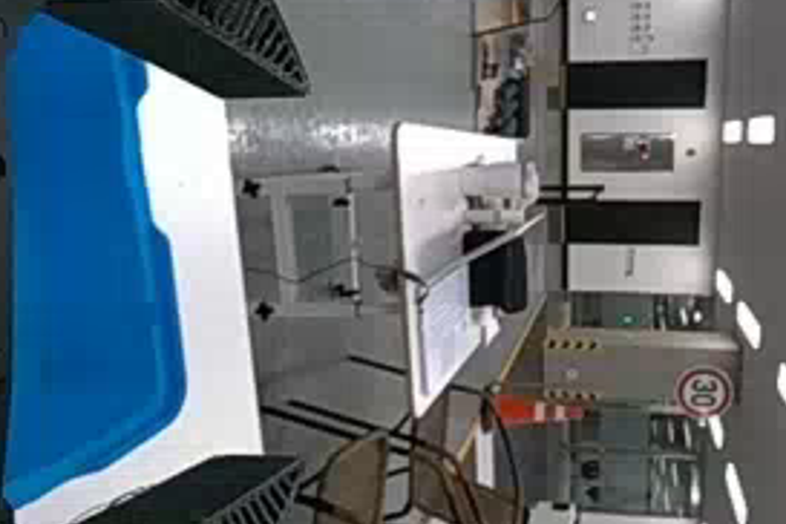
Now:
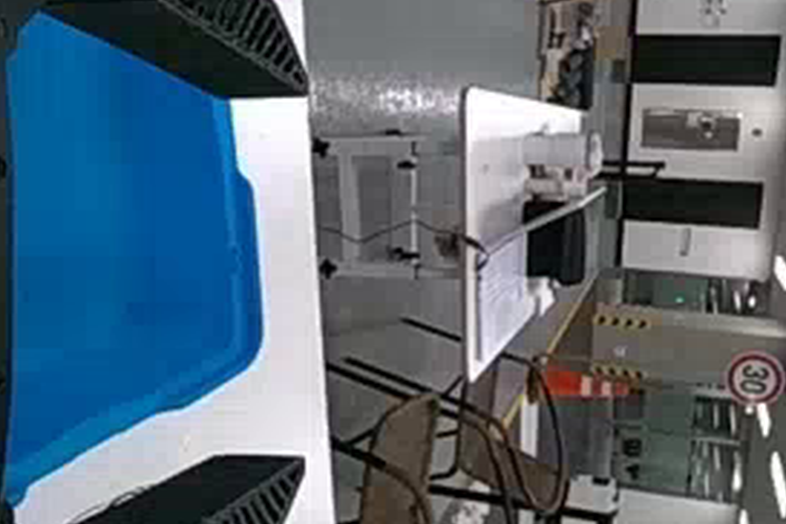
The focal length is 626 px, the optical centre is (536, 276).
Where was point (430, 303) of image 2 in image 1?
[373, 339]
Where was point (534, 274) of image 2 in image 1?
[477, 304]
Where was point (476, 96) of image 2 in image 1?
[408, 131]
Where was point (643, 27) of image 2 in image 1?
[575, 55]
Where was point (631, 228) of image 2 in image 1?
[576, 252]
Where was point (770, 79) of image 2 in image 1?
[699, 101]
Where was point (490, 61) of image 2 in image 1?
[425, 94]
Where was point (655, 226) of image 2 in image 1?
[598, 248]
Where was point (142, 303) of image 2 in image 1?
[55, 364]
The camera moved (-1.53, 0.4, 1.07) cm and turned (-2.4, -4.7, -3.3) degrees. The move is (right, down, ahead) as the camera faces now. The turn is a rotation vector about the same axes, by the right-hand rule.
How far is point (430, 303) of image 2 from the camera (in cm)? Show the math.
Match in image 1: (373, 339)
Lens distortion: small
With the camera's turn undone = (373, 339) rotated by (2.4, 4.7, 3.3) degrees = (425, 304)
Parallax in x = 425 - 430 = -5 px, too small to triangulate
Depth by eye ≈ 294.8 cm
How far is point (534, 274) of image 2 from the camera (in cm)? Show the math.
Match in image 1: (477, 304)
Lens distortion: small
With the camera's turn undone = (477, 304) rotated by (2.4, 4.7, 3.3) degrees = (528, 276)
Parallax in x = 528 - 534 = -6 px, too small to triangulate
Depth by eye ≈ 165.4 cm
